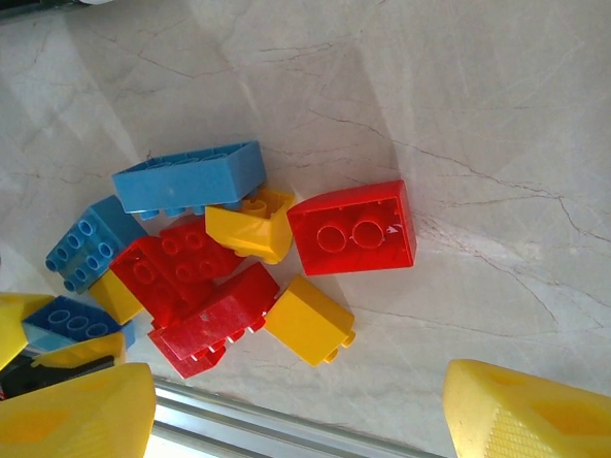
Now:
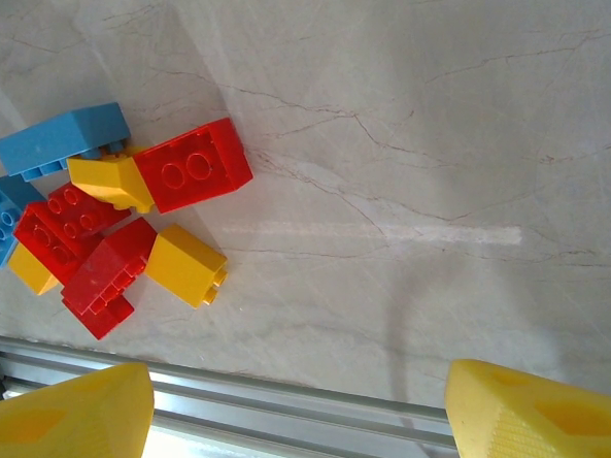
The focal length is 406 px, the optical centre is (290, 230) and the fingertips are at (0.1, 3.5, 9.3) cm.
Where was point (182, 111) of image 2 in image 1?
[339, 162]
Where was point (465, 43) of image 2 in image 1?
out of view
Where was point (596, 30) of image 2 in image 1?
out of view
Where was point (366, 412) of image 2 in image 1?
out of view
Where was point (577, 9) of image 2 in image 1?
out of view
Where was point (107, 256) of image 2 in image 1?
[231, 311]
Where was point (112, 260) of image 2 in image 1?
[237, 316]
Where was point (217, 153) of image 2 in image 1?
[400, 227]
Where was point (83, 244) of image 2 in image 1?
[193, 287]
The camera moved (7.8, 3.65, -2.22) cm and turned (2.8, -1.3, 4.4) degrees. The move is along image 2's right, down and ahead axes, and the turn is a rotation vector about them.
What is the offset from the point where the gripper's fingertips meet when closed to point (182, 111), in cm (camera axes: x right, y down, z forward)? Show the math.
Same point in image 1: (339, 162)
Lens distortion: small
With the camera's turn undone = (339, 162) rotated by (-2.8, 1.3, -4.4) degrees = (343, 178)
Disparity in x = 343 - 182 = 161 px
Pixels from centre = 343 - 290 = 53 px
Depth = (focal length * move right - pixels from centre * move ahead) / disparity = (406 * 7.8 - 53 * (-2.22)) / 161 = (3166.8 - (-117.66)) / 161 = 3284.46 / 161 = 20.4 cm
Right of the camera = (x - centre x) * depth / focal length = (182 - 290) * 20.4 / 406 = -5.4 cm
Down from the camera = (y - centre y) * depth / focal length = (111 - 230) * 20.4 / 406 = -6.0 cm
From the fingertips = (right, down, depth) - fingertips = (-5.4, -6.0, 20.4) - (0.1, 3.5, 9.3) = (-5.5, -9.5, 11.1) cm
Is that point where the fingertips would close? no
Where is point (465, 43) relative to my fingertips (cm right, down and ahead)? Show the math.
Same point in image 1: out of view, so can't triangulate
Depth by eye ≈ 15.1 cm
Right of the camera = (x - centre x) * depth / focal length = (465 - 290) * 15.1 / 406 = 6.5 cm
Down from the camera = (y - centre y) * depth / focal length = (43 - 230) * 15.1 / 406 = -7.0 cm
From the fingertips = (right, down, depth) - fingertips = (6.5, -7.0, 15.1) - (0.1, 3.5, 9.3) = (6.4, -10.5, 5.8) cm
Is that point where the fingertips would close? no
